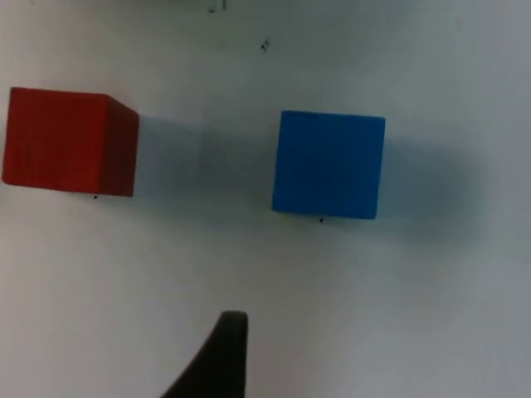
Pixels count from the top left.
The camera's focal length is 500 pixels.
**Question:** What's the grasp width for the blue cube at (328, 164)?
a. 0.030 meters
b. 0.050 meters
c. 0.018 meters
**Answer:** b

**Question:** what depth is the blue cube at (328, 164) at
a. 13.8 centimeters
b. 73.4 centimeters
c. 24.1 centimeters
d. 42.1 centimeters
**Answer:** c

